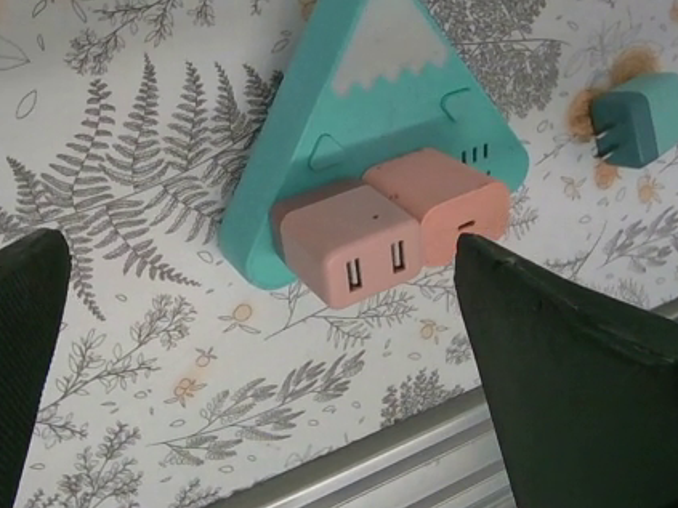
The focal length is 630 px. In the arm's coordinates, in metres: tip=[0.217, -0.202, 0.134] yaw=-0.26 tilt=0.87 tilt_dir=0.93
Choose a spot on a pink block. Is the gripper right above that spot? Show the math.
Pink block: at (350, 244)
Spot straight below the gripper: (143, 186)
Error right in the image ~ 0.052 m
Error up in the image ~ -0.014 m
Image right, in the arm's axes = (cos(yaw), sin(yaw)) = (cos(-0.26), sin(-0.26)) = (0.966, -0.257)
Image up, in the arm's axes = (-sin(yaw), cos(yaw)) = (0.257, 0.966)
Move = error right * image right + error up * image up = 0.052 * (0.966, -0.257) + (-0.014) * (0.257, 0.966) = (0.047, -0.027) m
New position = tip + move = (0.217, -0.202) + (0.047, -0.027) = (0.264, -0.229) m
Distance to move = sqrt(0.047**2 + (-0.027)**2) = 0.054 m
Lined up (within 0.02 m)? 0.054 >= 0.02, so no
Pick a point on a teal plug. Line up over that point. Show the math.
Teal plug: at (641, 119)
Spot straight below the gripper: (143, 186)
Error right in the image ~ 0.264 m
Error up in the image ~ 0.026 m
Image right, in the arm's axes = (cos(yaw), sin(yaw)) = (cos(-0.26), sin(-0.26)) = (0.966, -0.257)
Image up, in the arm's axes = (-sin(yaw), cos(yaw)) = (0.257, 0.966)
Move = error right * image right + error up * image up = 0.264 * (0.966, -0.257) + 0.026 * (0.257, 0.966) = (0.262, -0.043) m
New position = tip + move = (0.217, -0.202) + (0.262, -0.043) = (0.479, -0.245) m
Distance to move = sqrt(0.262**2 + (-0.043)**2) = 0.266 m
Lined up before the move (within 0.02 m)? 0.266 >= 0.02, so no
